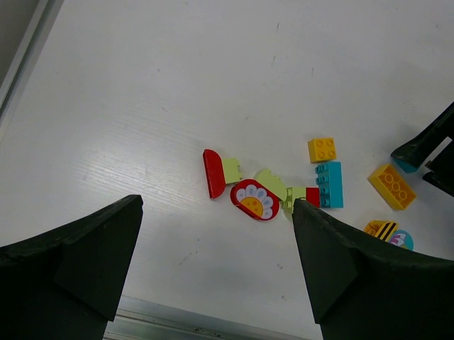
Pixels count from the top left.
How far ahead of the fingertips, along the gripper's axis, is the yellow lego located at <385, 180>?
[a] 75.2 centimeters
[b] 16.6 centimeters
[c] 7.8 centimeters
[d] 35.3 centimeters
b
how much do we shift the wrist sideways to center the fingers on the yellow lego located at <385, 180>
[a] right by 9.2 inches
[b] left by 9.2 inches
a
